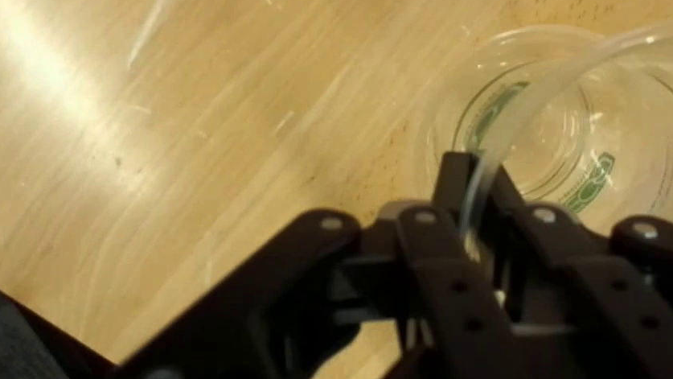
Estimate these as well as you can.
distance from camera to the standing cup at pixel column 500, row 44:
28.0 centimeters.
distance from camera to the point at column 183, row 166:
31.6 centimeters.
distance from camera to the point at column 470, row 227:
13.4 centimeters.
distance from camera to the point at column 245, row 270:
11.1 centimeters.
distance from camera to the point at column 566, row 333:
9.3 centimeters.
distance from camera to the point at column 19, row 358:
111.7 centimeters.
